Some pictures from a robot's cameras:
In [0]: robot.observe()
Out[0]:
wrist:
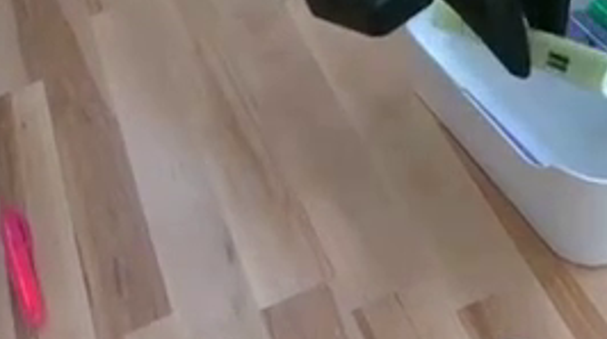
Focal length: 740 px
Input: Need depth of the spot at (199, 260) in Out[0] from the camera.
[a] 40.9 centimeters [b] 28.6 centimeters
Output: a
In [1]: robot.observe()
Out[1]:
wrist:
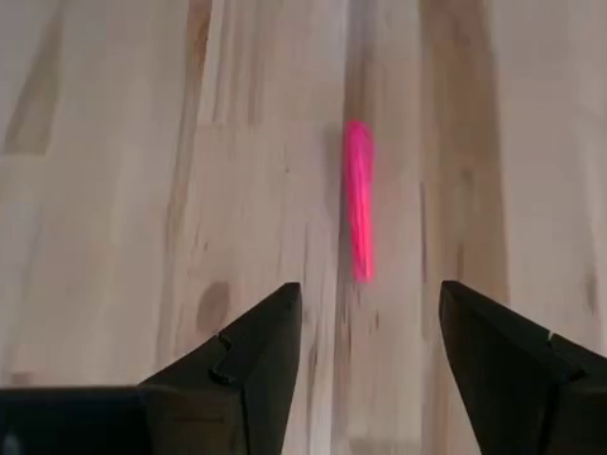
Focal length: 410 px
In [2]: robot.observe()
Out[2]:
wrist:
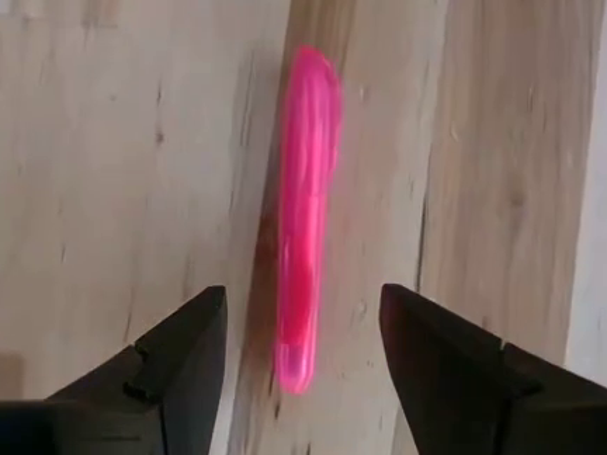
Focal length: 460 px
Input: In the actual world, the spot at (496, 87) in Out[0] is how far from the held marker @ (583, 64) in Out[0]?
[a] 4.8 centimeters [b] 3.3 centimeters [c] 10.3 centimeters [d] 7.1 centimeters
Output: c
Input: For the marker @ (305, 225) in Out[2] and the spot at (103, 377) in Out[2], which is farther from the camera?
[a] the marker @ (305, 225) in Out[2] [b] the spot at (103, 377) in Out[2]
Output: a
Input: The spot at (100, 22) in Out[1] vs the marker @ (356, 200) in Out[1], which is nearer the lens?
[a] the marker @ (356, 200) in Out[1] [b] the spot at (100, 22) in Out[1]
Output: a
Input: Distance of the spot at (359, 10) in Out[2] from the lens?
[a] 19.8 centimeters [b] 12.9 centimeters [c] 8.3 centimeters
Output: b
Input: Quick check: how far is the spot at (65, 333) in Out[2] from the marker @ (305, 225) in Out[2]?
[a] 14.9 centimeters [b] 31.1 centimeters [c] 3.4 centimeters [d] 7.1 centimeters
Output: d
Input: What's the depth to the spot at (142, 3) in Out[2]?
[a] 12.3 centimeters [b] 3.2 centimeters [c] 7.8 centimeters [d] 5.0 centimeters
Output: a
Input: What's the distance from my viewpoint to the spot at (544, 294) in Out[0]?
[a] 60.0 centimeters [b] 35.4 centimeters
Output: b
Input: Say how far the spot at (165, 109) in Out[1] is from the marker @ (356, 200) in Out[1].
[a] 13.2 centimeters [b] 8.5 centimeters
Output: a
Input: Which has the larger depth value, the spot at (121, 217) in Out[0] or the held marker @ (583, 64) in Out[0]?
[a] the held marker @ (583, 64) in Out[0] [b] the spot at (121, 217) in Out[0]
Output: b
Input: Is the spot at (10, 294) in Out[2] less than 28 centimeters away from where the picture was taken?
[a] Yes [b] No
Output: a
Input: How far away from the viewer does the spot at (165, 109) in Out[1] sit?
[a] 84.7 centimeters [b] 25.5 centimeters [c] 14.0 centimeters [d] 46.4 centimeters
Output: b
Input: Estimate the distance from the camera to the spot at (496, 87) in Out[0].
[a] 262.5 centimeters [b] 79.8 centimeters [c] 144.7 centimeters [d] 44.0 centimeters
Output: d
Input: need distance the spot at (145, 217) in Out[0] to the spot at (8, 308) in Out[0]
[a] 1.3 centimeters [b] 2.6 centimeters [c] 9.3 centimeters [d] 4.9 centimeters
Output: c
